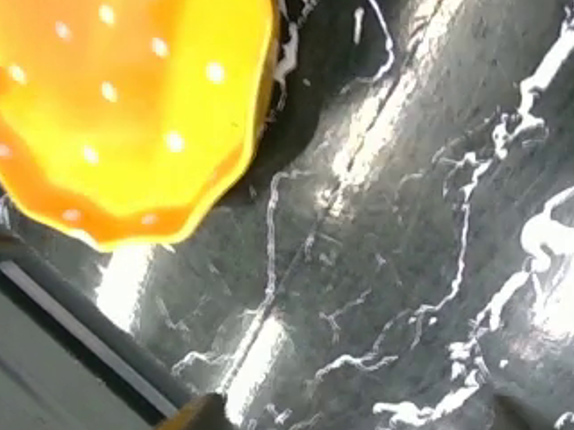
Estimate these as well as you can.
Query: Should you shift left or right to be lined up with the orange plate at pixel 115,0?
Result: Left
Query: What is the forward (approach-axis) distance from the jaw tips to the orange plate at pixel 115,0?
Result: Around 19.7 cm
